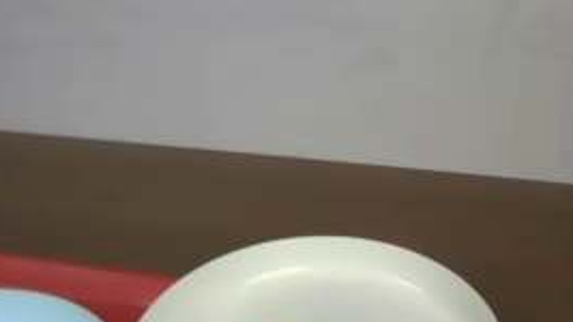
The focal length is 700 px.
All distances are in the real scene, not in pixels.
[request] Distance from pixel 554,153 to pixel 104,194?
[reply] around 0.38 m
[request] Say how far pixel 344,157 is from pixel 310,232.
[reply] around 0.14 m
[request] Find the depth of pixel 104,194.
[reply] around 0.58 m
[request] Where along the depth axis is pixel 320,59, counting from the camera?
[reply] around 0.61 m
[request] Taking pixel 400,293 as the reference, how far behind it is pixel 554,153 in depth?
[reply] around 0.19 m
